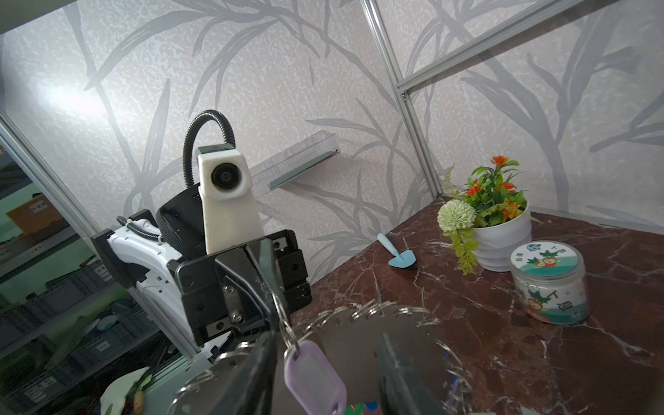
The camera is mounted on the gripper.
If the end effector travels 40 cm straight along where it's pointed, does it stop short of the jar at (547, 268)? Reply YES or NO. Answer: NO
What direction, left or right, puts the gripper in line with the jar at (547, 268)? Answer: right
